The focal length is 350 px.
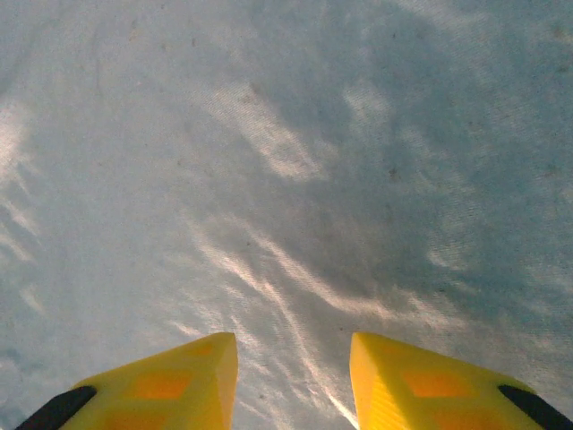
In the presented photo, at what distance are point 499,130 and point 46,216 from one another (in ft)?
0.774

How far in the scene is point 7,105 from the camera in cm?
19.7

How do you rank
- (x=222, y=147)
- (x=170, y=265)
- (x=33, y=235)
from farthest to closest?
(x=33, y=235) > (x=170, y=265) > (x=222, y=147)

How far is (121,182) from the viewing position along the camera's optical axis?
6.37 inches

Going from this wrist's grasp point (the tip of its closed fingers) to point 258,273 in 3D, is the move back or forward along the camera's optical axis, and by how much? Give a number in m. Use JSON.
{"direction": "forward", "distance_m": 0.040}

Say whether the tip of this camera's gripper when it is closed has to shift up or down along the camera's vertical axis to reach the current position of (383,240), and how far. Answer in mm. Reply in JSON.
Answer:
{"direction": "up", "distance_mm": 28}

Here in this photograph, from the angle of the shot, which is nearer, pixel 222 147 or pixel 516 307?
pixel 516 307

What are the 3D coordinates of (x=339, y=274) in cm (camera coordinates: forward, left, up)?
(11.4, -1.7, -1.8)

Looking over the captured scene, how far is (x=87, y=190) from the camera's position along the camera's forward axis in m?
0.179

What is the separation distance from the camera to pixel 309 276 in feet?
0.396

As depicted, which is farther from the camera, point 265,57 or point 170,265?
point 170,265

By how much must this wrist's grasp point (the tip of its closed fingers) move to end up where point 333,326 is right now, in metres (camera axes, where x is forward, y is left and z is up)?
(0.028, -0.014, -0.003)

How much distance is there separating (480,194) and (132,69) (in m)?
0.132

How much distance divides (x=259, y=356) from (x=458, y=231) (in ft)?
0.310

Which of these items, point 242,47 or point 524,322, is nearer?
point 524,322

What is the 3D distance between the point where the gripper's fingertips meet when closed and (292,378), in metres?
0.054

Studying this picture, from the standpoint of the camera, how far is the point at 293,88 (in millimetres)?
105

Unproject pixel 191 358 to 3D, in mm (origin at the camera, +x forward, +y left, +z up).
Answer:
(74, 21, -30)

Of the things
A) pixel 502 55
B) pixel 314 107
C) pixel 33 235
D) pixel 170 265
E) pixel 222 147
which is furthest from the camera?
pixel 33 235

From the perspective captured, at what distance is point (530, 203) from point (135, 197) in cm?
14.9

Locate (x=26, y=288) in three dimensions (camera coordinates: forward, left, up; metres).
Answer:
(0.259, 0.195, -0.052)

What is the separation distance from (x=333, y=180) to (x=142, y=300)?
12.7cm

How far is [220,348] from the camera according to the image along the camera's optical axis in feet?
0.260

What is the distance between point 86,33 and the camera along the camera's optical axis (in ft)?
0.479

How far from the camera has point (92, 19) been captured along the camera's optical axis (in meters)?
0.142

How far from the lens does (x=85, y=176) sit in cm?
17.6
